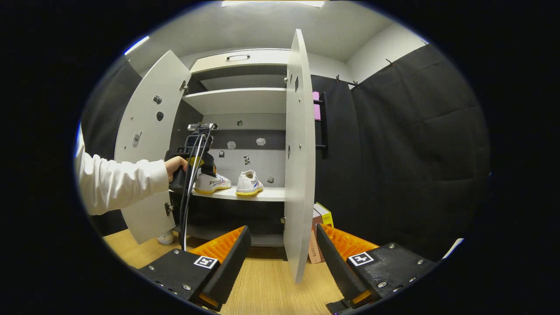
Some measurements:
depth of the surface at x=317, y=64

Approx. 145.3 cm.

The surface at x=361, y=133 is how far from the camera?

Approx. 91.7 cm.

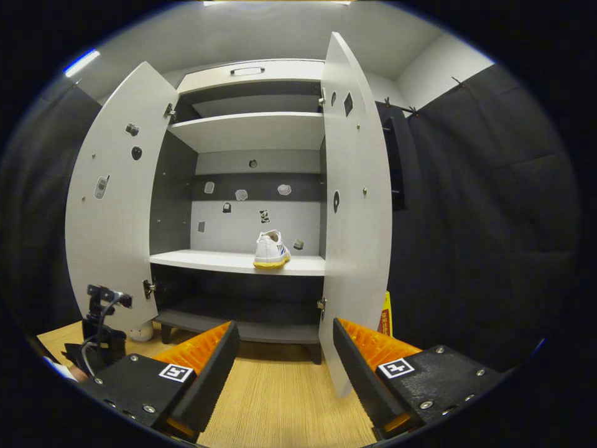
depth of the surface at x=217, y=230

Approx. 70.2 cm.

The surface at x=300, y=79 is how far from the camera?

Approx. 44.8 cm.

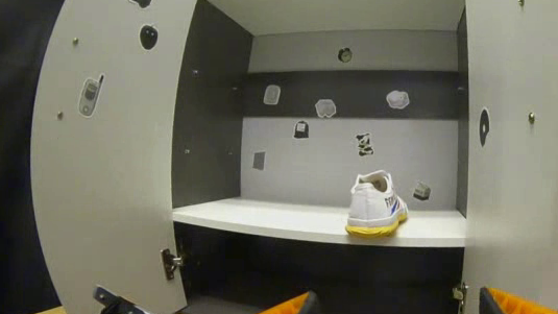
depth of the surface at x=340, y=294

Approx. 59.6 cm.

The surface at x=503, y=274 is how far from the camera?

Approx. 20.9 cm.

